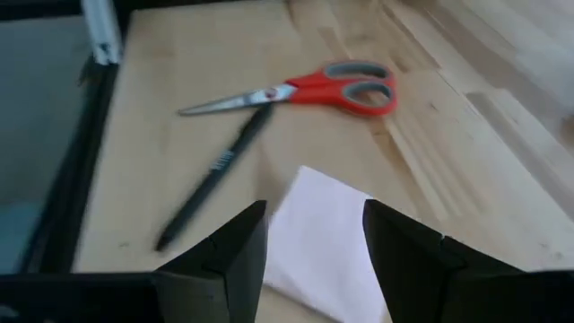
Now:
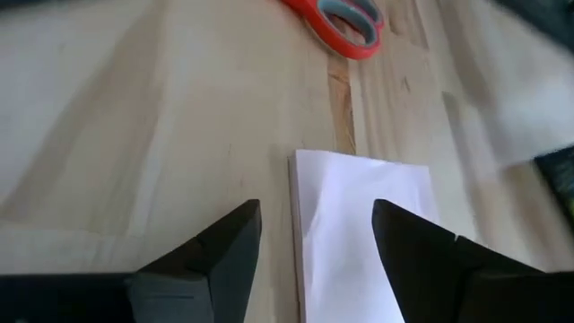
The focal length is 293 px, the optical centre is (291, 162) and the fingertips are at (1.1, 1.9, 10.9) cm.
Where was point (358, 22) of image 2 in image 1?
[375, 88]
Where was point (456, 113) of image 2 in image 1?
[487, 103]
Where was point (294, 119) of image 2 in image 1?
[365, 175]
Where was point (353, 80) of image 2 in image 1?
[391, 127]
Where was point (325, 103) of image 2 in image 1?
[379, 155]
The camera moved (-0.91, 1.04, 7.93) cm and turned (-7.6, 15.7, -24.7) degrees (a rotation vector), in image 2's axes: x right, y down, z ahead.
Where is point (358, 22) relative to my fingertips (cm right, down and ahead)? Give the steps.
Match in image 1: (375, 88)
Lens distortion: small
With the camera's turn undone = (375, 88) rotated by (7.6, -15.7, 24.7) degrees = (327, 76)
Disparity in y = 76 - 22 = 54 px
Pixels from centre = 76 - 162 = -86 px
Depth = (focal length * move down - pixels from centre * move ahead) / disparity = (293 * 1.04 - (-86) * 7.93) / 54 = (304.72 - (-681.98)) / 54 = 986.7 / 54 = 18.3 cm
Right of the camera = (x - centre x) * depth / focal length = (358 - 291) * 18.3 / 293 = 4.2 cm
Down from the camera = (y - centre y) * depth / focal length = (22 - 162) * 18.3 / 293 = -8.7 cm
Offset = (right, down, depth) - fingertips = (4.2, -8.7, 18.3) - (1.1, 1.9, 10.9) = (3.1, -10.6, 7.4) cm
Between the fingers? no
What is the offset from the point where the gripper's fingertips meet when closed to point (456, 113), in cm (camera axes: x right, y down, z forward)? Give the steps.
Match in image 1: (487, 103)
Lens distortion: small
With the camera's turn undone = (487, 103) rotated by (7.6, -15.7, 24.7) degrees = (404, 136)
Disparity in x = 404 - 456 = -52 px
Pixels from centre = 404 - 291 = 113 px
Depth = (focal length * move right - pixels from centre * move ahead) / disparity = (293 * (-0.91) - 113 * 7.93) / (-52) = (-266.63 - 896.09) / (-52) = -1162.72 / (-52) = 22.4 cm
Right of the camera = (x - centre x) * depth / focal length = (456 - 291) * 22.4 / 293 = 12.6 cm
Down from the camera = (y - centre y) * depth / focal length = (113 - 162) * 22.4 / 293 = -3.7 cm
Offset = (right, down, depth) - fingertips = (12.6, -3.7, 22.4) - (1.1, 1.9, 10.9) = (11.5, -5.6, 11.5) cm
Between the fingers? no
